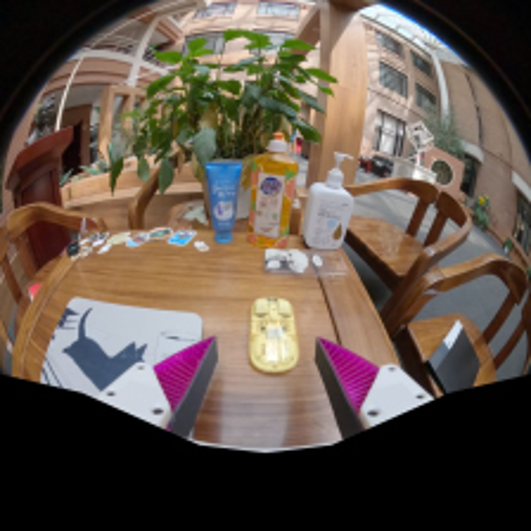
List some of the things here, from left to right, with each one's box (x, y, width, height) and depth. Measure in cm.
- sticker: [107, 232, 23, 12]; 40.2 cm
- sticker: [126, 232, 23, 15]; 40.7 cm
- wooden chair: [128, 168, 173, 67]; 73.8 cm
- sticker: [149, 228, 24, 11]; 43.0 cm
- sticker: [168, 230, 29, 17]; 41.9 cm
- blue squeeze tube: [206, 161, 36, 83]; 34.4 cm
- orange dish soap bottle: [249, 133, 50, 116]; 32.6 cm
- yellow computer mouse: [249, 299, 50, 73]; 22.4 cm
- white pump bottle: [303, 152, 50, 97]; 36.9 cm
- wooden chair: [346, 178, 126, 147]; 80.0 cm

